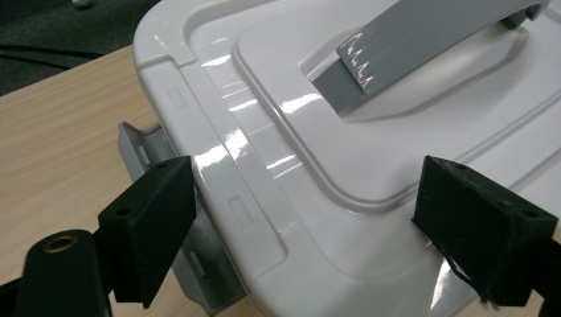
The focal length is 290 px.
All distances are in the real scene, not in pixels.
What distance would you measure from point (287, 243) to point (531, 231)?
6.1 centimetres

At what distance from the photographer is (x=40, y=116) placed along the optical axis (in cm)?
25.9

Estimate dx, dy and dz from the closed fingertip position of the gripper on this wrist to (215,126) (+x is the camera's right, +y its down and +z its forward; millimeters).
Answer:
(-36, -20, 0)

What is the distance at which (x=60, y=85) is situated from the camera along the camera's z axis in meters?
0.278

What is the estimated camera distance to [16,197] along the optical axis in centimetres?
22.2

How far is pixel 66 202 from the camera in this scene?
22.3cm

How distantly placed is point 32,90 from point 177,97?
0.828 ft

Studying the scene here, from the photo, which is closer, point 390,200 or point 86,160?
point 390,200

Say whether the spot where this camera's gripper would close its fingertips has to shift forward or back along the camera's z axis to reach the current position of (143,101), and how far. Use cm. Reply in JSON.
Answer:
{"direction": "forward", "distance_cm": 16.2}

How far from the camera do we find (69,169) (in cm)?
23.6

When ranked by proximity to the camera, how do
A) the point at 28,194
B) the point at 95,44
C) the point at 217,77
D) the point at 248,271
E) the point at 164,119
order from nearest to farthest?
the point at 248,271
the point at 164,119
the point at 217,77
the point at 28,194
the point at 95,44

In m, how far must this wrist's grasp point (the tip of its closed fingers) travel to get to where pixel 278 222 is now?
0.025

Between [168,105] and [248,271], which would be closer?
[248,271]

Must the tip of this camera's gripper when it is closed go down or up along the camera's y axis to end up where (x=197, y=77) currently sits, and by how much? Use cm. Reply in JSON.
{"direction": "up", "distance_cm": 4.5}

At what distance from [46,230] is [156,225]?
0.669 feet

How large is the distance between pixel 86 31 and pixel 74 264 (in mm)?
1524

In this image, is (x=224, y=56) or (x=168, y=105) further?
(x=224, y=56)

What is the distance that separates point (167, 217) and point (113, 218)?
1.7 centimetres

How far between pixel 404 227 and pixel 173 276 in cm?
16.5

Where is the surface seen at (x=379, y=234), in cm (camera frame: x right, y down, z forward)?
(3.4, 2.7, 10.0)

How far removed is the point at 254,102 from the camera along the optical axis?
0.445ft

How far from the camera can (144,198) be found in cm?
6.8

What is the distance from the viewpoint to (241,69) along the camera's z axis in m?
0.145

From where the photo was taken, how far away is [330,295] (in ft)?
0.280

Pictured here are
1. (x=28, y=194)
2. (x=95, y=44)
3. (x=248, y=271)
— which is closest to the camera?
(x=248, y=271)

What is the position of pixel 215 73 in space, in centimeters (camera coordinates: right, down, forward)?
(-3.3, -4.3, 14.4)

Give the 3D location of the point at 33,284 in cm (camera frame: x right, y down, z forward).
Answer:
(-4.3, 2.2, 4.9)
